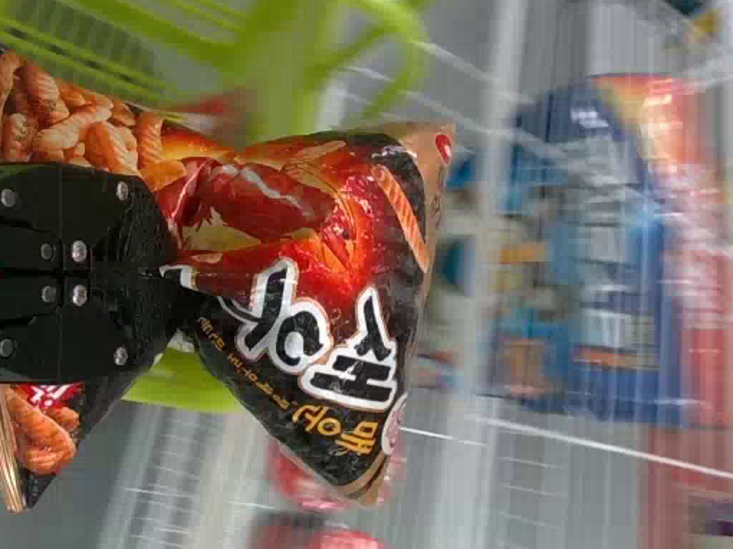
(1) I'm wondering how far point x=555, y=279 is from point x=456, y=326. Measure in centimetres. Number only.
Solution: 9.3
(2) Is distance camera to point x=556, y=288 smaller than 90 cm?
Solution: Yep
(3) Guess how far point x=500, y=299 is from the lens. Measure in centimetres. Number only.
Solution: 45.7
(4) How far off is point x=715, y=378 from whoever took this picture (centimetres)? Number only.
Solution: 41.2
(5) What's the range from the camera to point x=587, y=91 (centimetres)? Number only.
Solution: 44.2
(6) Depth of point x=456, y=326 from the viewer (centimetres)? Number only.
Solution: 47.8
